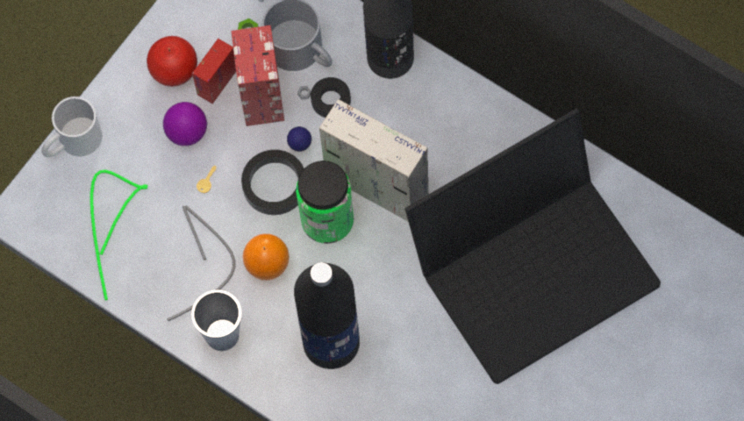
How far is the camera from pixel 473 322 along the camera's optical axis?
3.861 meters

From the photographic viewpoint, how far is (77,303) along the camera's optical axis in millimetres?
4888

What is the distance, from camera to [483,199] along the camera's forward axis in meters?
3.821

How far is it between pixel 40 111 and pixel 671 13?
1.283 metres

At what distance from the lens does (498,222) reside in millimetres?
3885

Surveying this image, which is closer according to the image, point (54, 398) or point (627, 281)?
point (627, 281)

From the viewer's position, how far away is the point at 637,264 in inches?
153.05

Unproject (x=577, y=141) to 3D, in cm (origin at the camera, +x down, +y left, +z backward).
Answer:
(-10.5, -31.4, -384.3)

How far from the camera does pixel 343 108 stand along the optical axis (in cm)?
380.1

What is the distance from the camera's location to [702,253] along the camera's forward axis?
390.3 centimetres

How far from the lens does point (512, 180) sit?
382.5 centimetres

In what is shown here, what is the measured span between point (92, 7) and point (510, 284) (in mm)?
1558

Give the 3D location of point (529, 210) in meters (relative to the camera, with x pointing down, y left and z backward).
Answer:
(0.001, -0.244, -3.908)

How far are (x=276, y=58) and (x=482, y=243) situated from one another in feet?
1.473

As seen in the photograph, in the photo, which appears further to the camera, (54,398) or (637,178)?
(54,398)

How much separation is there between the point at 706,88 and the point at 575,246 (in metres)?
0.324

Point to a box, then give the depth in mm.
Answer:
[257, 75], 3858 mm

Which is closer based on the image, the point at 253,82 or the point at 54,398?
the point at 253,82
